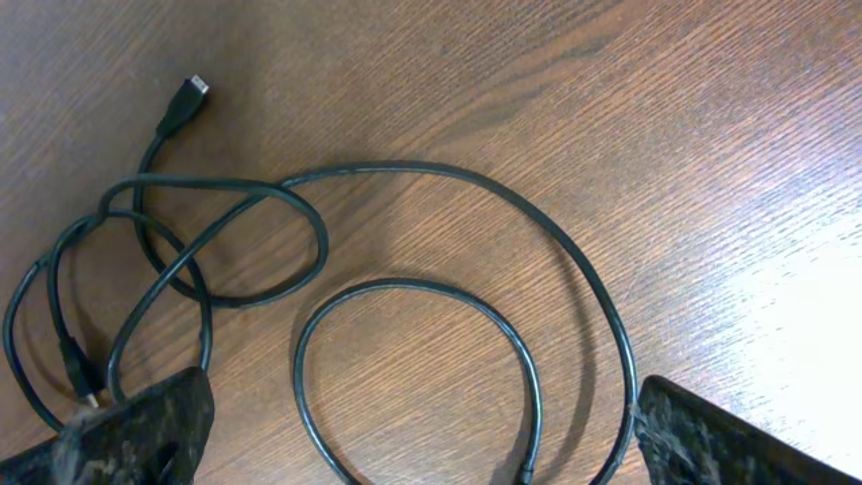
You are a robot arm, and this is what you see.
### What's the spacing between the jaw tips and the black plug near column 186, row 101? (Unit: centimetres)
About 24.6 cm

